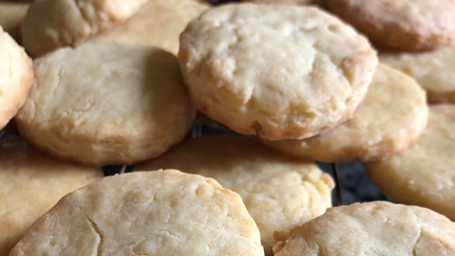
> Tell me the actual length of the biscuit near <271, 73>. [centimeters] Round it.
Approximately 6cm.
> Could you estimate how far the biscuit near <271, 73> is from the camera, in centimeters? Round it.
It's 17cm away.
